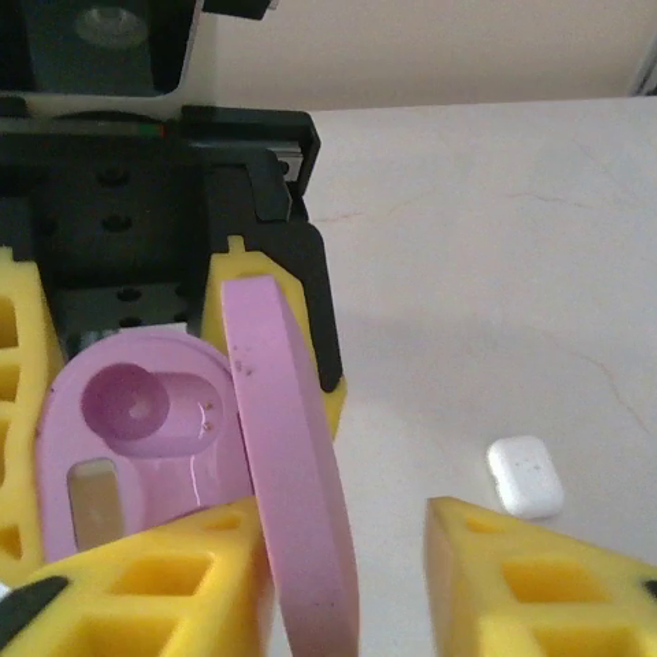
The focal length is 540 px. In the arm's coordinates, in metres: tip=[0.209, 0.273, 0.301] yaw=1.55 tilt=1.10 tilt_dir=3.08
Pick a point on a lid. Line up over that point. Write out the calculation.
Lid: pixel (296, 466)
Going straight down, the gripper lands: below the image
Error right in the image ~ -0.009 m
Error up in the image ~ -0.003 m
Image right, in the arm's axes = (cos(yaw), sin(yaw)) = (cos(1.55), sin(1.55)) = (0.021, 1.000)
Image up, in the arm's axes = (-sin(yaw), cos(yaw)) = (-1.000, 0.021)
Move = error right * image right + error up * image up = -0.009 * (0.021, 1.000) + (-0.003) * (-1.000, 0.021) = (0.003, -0.009) m
New position = tip + move = (0.209, 0.273) + (0.003, -0.009) = (0.212, 0.264) m
Length of the move = sqrt(0.003**2 + (-0.009)**2) = 0.009 m
Lined up before the move (within 0.02 m)? 0.009 < 0.02, so yes
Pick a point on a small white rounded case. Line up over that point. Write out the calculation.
Small white rounded case: pixel (523, 475)
Going straight down, the gripper lands: below the image
Error right in the image ~ 0.143 m
Error up in the image ~ 0.114 m
Image right, in the arm's axes = (cos(yaw), sin(yaw)) = (cos(1.55), sin(1.55)) = (0.021, 1.000)
Image up, in the arm's axes = (-sin(yaw), cos(yaw)) = (-1.000, 0.021)
Move = error right * image right + error up * image up = 0.143 * (0.021, 1.000) + 0.114 * (-1.000, 0.021) = (-0.111, 0.145) m
New position = tip + move = (0.209, 0.273) + (-0.111, 0.145) = (0.098, 0.418) m
Length of the move = sqrt((-0.111)**2 + 0.145**2) = 0.183 m
Lined up before the move (within 0.02 m)? 0.183 >= 0.02, so no
